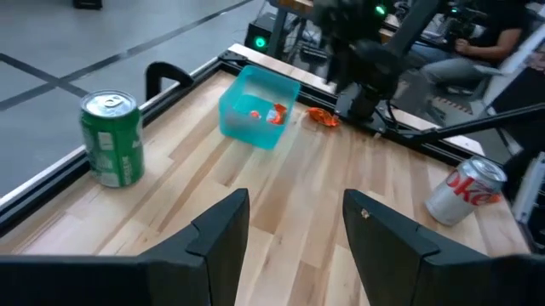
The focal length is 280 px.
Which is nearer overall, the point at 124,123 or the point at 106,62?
the point at 124,123

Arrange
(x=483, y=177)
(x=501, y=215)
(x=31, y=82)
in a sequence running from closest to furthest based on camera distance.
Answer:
(x=483, y=177), (x=501, y=215), (x=31, y=82)

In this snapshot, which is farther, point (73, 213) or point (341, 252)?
point (341, 252)

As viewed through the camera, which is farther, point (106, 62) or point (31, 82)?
point (106, 62)

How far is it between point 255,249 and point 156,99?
338 mm

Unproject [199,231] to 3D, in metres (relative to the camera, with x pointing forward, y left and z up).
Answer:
(0.070, 0.019, -0.019)

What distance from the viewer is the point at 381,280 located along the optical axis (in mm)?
78

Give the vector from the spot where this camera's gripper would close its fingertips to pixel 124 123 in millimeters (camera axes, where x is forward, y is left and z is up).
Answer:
(204, 181, 55)

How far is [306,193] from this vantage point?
46.6 cm

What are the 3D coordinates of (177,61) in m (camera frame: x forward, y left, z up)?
(2.430, 0.855, 0.831)

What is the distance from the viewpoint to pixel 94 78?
1.954 metres

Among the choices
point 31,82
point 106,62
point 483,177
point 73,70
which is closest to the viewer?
point 483,177

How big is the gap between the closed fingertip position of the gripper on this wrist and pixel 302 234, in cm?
31.3

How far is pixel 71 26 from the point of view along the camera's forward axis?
2.394 metres

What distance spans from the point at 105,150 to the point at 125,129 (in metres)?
0.038

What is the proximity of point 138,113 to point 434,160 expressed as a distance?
0.637m

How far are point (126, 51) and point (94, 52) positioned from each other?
0.241 meters

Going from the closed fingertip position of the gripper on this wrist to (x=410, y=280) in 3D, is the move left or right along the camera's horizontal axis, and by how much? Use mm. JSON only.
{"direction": "right", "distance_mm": 22}

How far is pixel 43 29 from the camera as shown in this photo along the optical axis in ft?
7.337

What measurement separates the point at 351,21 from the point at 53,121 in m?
1.811

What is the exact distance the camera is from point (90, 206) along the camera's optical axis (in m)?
0.348

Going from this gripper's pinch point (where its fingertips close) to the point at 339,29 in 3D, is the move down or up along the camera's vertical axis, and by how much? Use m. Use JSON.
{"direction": "up", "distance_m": 0.203}

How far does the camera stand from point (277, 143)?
0.505 m

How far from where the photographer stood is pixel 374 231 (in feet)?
0.264

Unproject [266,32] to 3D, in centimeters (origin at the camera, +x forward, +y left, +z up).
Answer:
(207.3, 6.1, 92.6)

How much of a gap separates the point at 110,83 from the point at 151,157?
188.5cm

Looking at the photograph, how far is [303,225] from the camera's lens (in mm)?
416
